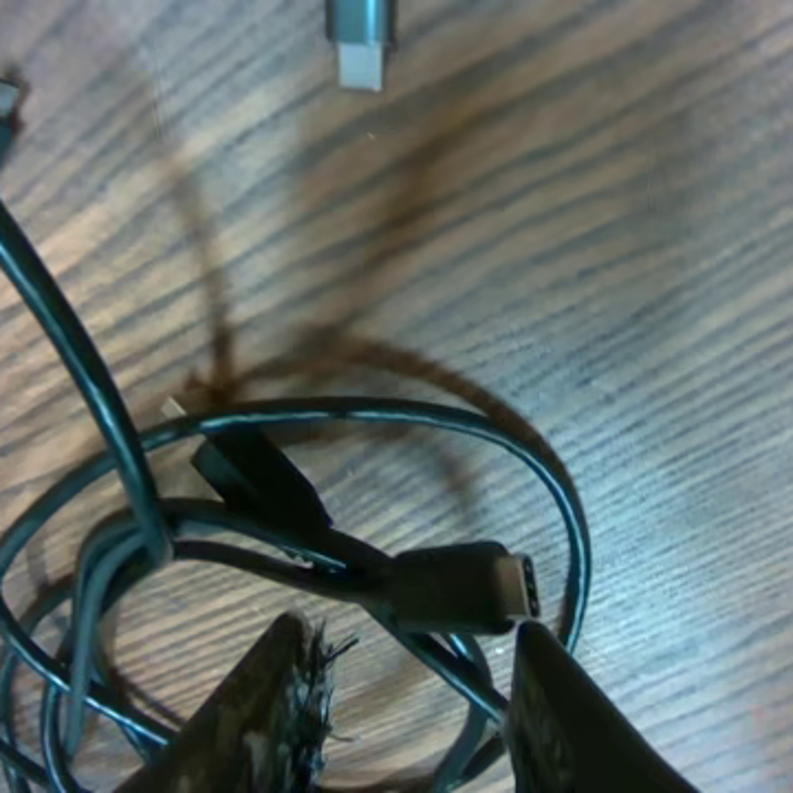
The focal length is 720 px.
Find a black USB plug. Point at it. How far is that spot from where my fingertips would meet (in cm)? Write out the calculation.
Where the fingertips would meet: at (426, 655), depth ≈ 9.5 cm
Black USB plug: at (461, 591), depth ≈ 10.5 cm
Forward = object depth - fingertip depth = 10.5 - 9.5 = 1.0 cm
Right of the fingertips ≈ 0.5 cm
Down from the fingertips ≈ -0.6 cm
Distance = √(forward² + right² + down²) = √(1.0² + 0.5² + (-0.6)²) = 1.3 cm
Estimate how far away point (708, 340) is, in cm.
14.4
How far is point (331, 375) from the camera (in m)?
0.151
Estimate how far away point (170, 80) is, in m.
0.125
